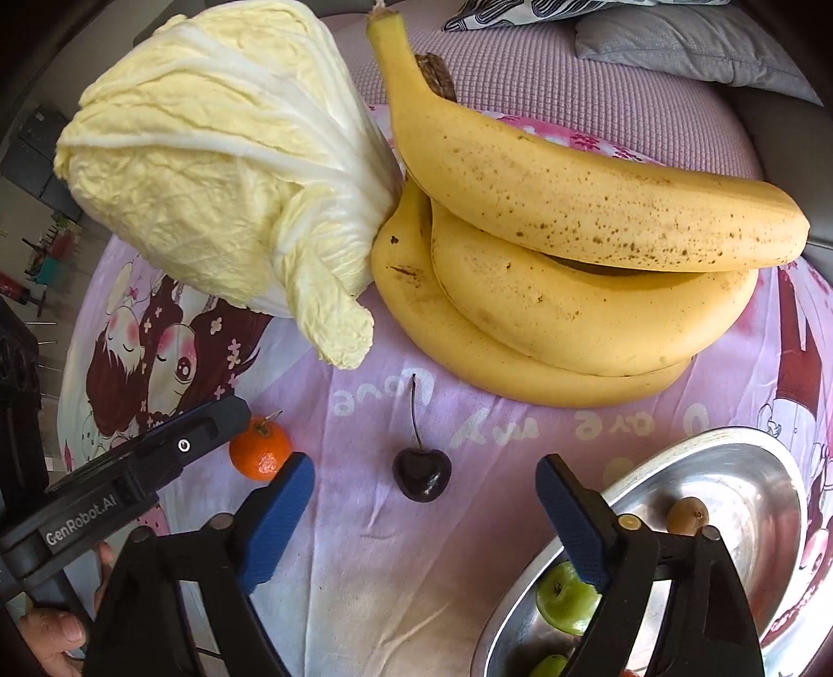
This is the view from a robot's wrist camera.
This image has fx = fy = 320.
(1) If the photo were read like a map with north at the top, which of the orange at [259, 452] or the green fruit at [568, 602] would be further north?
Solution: the orange
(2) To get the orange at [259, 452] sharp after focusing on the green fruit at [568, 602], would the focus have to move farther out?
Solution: yes
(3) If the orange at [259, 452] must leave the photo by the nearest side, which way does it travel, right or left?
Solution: left
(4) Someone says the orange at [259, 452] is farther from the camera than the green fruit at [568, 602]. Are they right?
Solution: yes
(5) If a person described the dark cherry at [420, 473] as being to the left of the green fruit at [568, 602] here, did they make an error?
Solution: no
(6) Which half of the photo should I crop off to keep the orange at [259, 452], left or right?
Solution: right
